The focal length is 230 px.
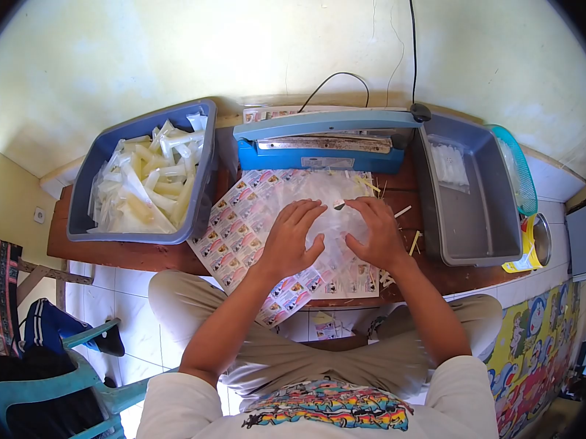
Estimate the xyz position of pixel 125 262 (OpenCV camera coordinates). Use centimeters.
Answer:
(-49.0, 12.0, 51.5)

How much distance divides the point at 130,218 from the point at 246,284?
332 mm

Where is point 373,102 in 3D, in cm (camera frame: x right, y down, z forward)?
(21.6, -31.2, 51.3)

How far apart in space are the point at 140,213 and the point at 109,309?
759 millimetres

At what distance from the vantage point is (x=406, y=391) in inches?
13.36

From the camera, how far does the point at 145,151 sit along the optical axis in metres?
0.504

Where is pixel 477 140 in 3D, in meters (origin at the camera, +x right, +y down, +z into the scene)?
(0.573, -0.251, 0.489)

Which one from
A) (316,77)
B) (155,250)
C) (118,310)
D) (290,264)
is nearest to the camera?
(290,264)

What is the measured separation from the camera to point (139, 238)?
37.5 centimetres

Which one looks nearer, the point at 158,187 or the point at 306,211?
the point at 306,211

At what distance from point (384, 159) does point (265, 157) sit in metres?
0.277

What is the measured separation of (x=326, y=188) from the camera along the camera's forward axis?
1.612ft

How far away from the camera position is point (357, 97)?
501 mm

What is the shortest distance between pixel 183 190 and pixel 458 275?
0.725 metres

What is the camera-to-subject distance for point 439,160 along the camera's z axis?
523mm

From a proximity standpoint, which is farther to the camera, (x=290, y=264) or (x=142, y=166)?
(x=142, y=166)

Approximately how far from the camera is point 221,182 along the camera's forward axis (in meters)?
0.563

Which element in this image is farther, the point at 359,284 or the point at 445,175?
the point at 445,175

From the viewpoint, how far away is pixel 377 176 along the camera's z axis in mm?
537

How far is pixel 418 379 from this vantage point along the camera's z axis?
335 millimetres

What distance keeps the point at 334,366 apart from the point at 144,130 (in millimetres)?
793

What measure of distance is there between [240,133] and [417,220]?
18.28 inches

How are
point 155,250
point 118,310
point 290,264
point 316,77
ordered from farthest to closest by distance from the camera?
1. point 118,310
2. point 155,250
3. point 316,77
4. point 290,264
